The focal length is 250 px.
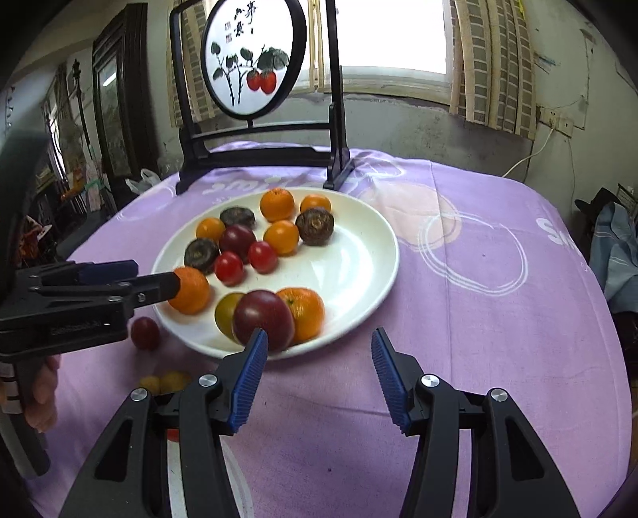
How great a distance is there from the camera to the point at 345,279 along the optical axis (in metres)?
0.232

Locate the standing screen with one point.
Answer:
[255,56]

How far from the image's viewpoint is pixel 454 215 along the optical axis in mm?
297

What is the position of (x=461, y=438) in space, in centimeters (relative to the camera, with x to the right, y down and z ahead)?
(9.8, 11.5, 11.9)

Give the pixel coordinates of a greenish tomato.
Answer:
(227,313)

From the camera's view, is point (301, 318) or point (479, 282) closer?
point (301, 318)

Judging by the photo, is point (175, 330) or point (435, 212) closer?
point (175, 330)

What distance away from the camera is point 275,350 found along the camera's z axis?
0.141 meters

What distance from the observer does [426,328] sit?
191mm

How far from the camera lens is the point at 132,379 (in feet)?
0.527

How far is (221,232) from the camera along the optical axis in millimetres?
269

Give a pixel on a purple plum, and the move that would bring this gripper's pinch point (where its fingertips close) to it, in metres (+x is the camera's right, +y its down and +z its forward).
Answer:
(263, 320), offset (-0.032, -0.010, 0.003)

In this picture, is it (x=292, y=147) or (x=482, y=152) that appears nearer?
(x=292, y=147)

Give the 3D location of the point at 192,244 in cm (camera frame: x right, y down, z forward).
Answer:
(-14.1, -2.9, 24.4)

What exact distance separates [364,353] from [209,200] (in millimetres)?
357

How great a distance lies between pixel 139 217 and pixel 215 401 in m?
0.465

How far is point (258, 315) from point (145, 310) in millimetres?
183

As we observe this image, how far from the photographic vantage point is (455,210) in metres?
0.307

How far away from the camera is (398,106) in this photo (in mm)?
760

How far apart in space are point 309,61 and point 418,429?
1.119 m
